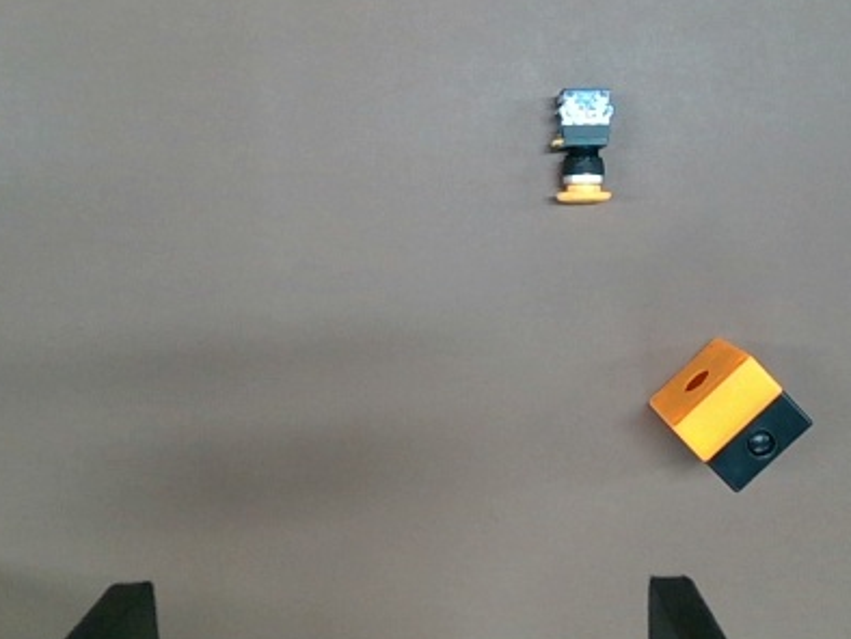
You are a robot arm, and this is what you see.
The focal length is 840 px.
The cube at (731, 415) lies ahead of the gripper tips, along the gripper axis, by 38cm.
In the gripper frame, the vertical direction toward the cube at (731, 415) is down.
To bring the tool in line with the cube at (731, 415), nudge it right.
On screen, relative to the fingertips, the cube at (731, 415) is higher.
